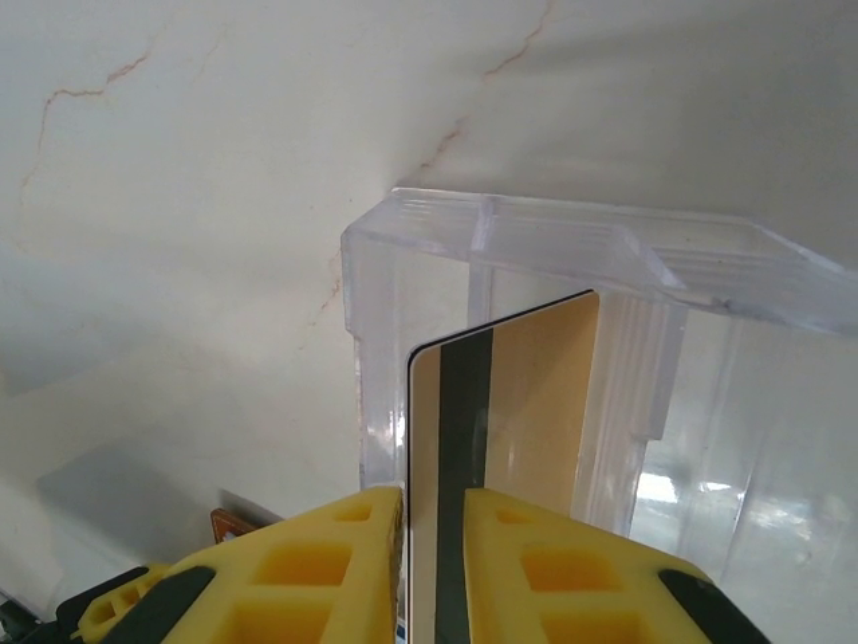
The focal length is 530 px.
1. What's the left-right and up-down distance between where the gripper is pointing and the tan credit card at (496, 389)?
1.1 cm right, then 1.7 cm up
2. How far does the hand need to go straight ahead to be even with the tan credit card at (496, 389)?
1.3 cm
